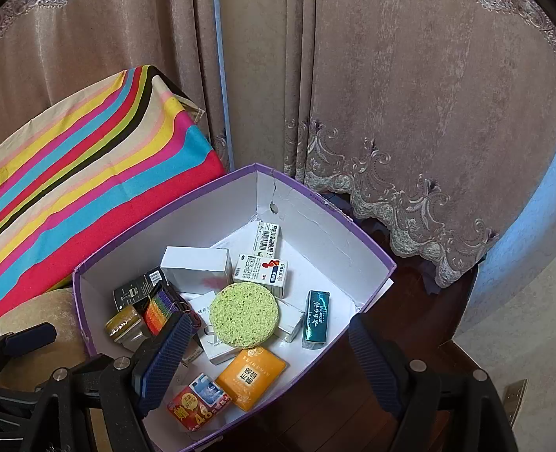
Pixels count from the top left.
Is an orange box in the frame?
Answer:
yep
Give a pixel on a rainbow-striped pack, and its distance along the optical axis in m. If it isn't there, say 'skip'.
Answer:
[159, 311], 0.247m
Say the depth of the round green sponge. I need it in m. If it isn't there, say 'skip'.
Answer:
0.258m
